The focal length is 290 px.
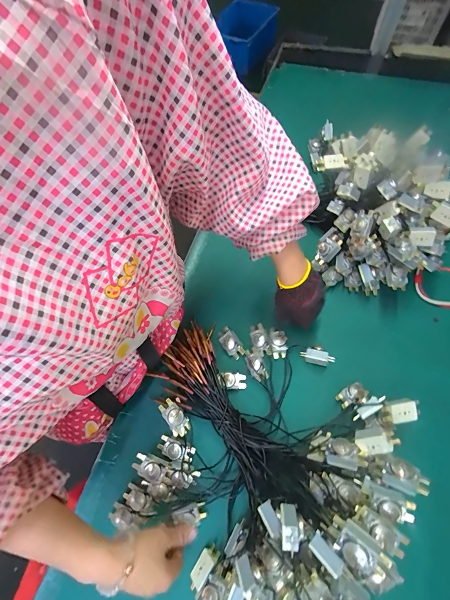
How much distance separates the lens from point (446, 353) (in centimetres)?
53.4

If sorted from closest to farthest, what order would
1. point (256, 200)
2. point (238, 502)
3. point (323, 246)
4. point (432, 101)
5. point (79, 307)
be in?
point (79, 307)
point (256, 200)
point (238, 502)
point (323, 246)
point (432, 101)

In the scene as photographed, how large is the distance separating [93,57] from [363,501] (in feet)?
1.676

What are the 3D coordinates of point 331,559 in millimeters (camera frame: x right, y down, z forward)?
(117, 286, 318)

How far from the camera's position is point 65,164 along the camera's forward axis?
0.165 metres

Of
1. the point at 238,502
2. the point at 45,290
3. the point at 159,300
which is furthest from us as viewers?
the point at 238,502

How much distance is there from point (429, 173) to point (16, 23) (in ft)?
1.853

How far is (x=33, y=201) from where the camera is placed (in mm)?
165

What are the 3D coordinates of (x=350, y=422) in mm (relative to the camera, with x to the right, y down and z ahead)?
(200, 194, 457)

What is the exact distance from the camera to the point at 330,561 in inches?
12.45

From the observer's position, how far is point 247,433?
459 mm

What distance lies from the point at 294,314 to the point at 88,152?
1.558 ft

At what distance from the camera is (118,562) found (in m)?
0.308

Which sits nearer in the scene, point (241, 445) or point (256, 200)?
point (256, 200)

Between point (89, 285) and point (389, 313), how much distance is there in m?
0.559

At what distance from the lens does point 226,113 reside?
26.3 centimetres

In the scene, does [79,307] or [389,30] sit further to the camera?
[389,30]

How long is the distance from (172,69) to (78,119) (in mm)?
81

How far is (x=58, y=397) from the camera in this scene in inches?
10.34

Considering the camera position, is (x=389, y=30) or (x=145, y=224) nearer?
(x=145, y=224)

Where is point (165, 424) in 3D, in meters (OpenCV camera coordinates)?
(-0.100, 0.210, 0.487)

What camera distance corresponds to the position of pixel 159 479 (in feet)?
1.404

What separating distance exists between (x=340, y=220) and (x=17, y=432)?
54.6cm
